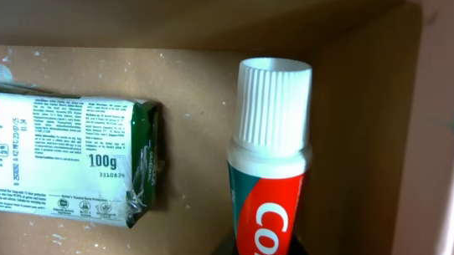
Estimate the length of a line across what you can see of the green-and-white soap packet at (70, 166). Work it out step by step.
Real size ≈ 4.7 cm
Endpoints: (67, 217), (76, 98)
Apparent size = sqrt((76 - 67)^2 + (217 - 98)^2) = 119 px
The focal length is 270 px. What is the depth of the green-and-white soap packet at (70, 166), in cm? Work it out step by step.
Distance = focal length * real size / apparent size = 270 * 4.7 / 119 = 10.7 cm
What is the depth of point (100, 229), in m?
0.151
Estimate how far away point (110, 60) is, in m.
0.131
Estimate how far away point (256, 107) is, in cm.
6.0
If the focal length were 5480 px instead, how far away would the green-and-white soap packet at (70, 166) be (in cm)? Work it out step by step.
Distance = focal length * real size / apparent size = 5480 * 4.7 / 119 = 216.4 cm
